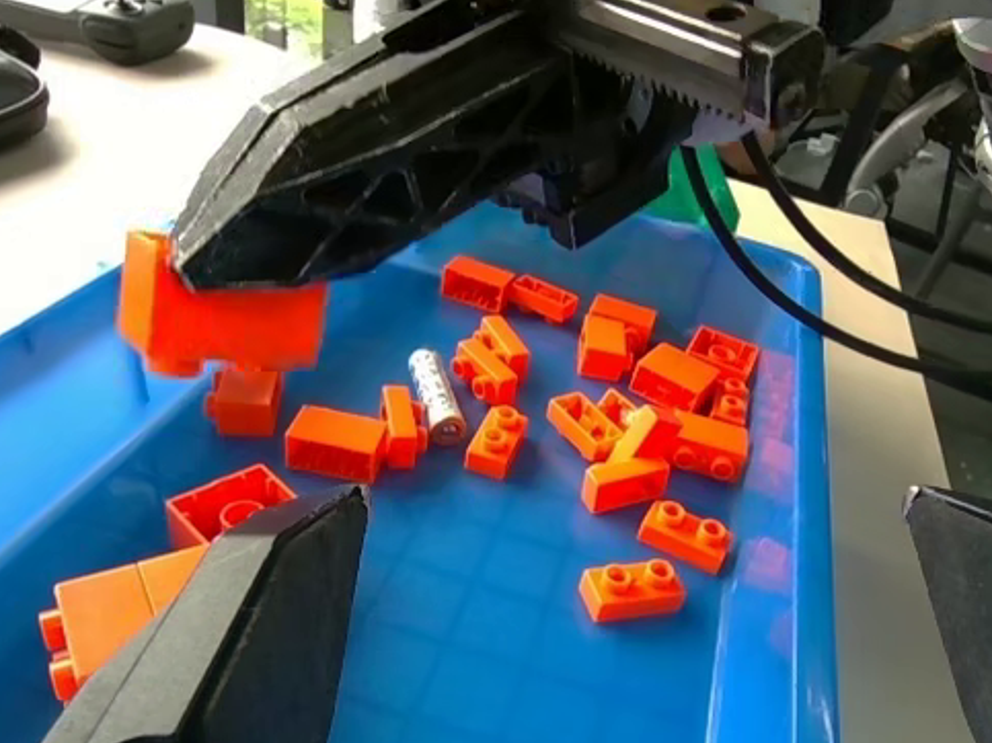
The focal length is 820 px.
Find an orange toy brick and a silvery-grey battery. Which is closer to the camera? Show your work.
Orange toy brick: at (635, 592), depth ≈ 25.2 cm
Silvery-grey battery: at (446, 427), depth ≈ 29.8 cm
Comparison: 25.2 < 29.8
Answer: orange toy brick
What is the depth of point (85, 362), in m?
0.238
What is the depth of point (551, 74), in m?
0.133
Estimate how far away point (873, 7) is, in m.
0.191
